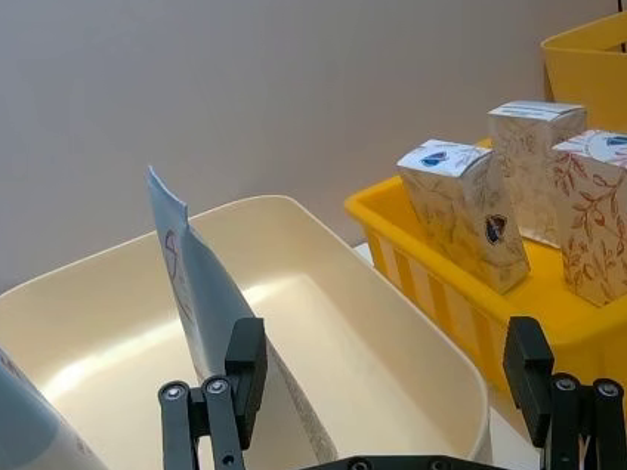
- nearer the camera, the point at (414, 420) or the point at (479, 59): The point at (414, 420)
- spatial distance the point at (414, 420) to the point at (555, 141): 20.6 centimeters
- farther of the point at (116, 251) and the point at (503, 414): The point at (116, 251)
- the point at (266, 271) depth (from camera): 49.2 centimeters
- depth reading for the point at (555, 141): 37.6 centimeters
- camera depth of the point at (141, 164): 45.3 centimeters
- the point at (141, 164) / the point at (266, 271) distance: 13.0 centimeters
